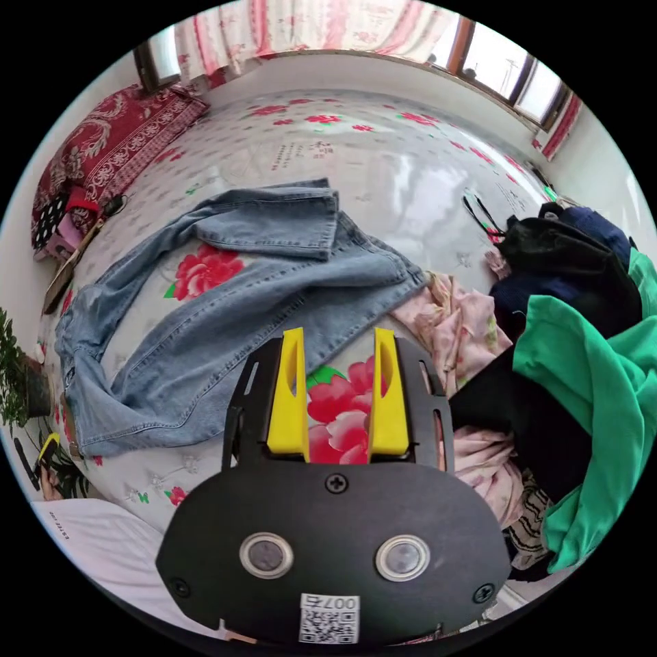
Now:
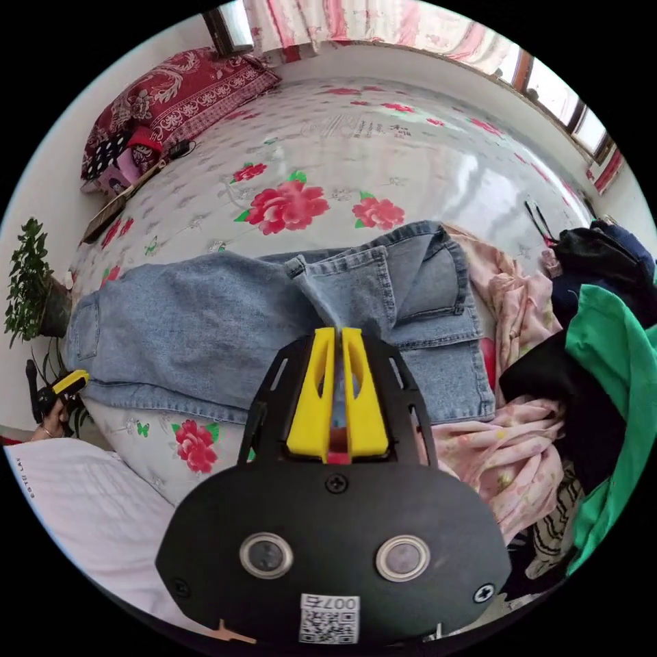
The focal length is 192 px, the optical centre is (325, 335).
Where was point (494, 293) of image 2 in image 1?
[421, 330]
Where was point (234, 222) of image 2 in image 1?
[163, 298]
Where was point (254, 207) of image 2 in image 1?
[178, 279]
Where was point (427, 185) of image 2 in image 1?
[347, 212]
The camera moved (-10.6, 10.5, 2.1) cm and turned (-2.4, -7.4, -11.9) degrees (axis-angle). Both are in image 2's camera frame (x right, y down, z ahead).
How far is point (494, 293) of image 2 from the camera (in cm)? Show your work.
Same point in image 1: (421, 330)
Lens distortion: too large to triangulate
Depth ≈ 29.1 cm
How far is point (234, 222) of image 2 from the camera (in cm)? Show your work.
Same point in image 1: (163, 298)
Lens distortion: too large to triangulate
Depth ≈ 43.6 cm
